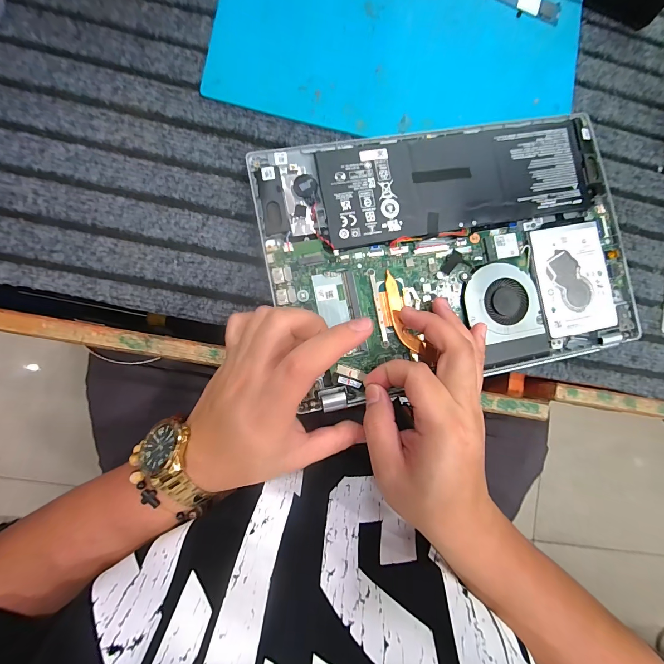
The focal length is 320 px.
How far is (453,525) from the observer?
222 millimetres

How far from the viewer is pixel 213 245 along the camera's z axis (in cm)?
27.2

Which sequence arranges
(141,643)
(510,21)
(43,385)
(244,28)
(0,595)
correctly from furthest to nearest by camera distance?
(43,385) > (510,21) > (244,28) > (0,595) > (141,643)

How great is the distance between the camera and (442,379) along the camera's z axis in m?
0.235

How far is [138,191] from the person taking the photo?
0.877 feet

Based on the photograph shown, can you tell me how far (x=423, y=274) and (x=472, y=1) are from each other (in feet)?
0.904

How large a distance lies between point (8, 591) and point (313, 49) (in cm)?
49.1

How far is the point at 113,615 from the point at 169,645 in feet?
0.161

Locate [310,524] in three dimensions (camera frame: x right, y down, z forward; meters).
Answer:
(-0.019, 0.167, 0.279)

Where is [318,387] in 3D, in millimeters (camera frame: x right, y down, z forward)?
(-11, 46, 265)

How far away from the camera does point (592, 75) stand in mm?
329

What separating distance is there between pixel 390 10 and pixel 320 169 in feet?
0.574

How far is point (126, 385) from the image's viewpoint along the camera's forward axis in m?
0.462

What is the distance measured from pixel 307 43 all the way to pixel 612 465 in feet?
5.003

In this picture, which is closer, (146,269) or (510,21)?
(146,269)

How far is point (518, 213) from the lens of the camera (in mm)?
292

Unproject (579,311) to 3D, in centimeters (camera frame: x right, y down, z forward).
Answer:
(22.5, -1.9, 29.2)

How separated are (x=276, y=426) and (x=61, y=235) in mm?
233

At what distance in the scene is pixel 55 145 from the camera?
0.260m

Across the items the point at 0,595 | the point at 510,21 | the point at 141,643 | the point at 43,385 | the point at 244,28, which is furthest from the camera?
the point at 43,385

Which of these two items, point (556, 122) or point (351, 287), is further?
point (556, 122)

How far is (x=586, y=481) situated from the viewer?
1.137 meters

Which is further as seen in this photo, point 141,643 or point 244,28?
point 244,28
